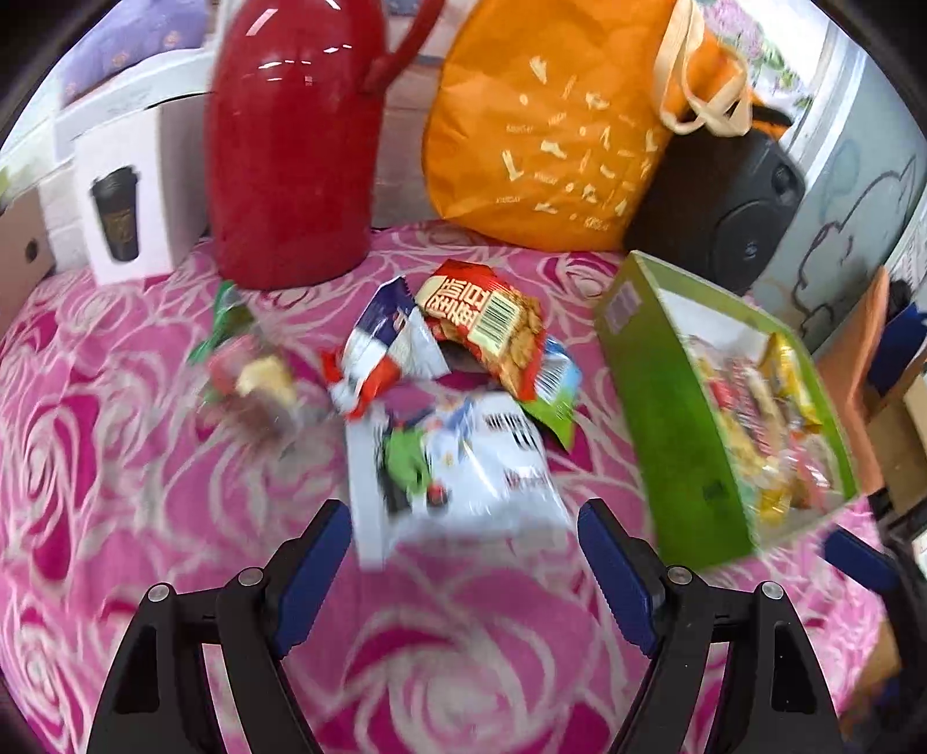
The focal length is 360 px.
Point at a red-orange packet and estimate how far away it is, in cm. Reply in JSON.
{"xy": [471, 307], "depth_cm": 17.9}
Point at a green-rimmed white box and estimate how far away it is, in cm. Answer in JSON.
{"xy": [706, 525], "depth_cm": 14.5}
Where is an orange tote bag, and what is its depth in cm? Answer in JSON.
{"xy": [558, 108], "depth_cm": 19.3}
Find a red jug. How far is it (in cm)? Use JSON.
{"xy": [304, 226], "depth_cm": 20.5}
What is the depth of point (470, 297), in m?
0.180
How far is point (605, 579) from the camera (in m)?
0.088
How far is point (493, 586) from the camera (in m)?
0.144
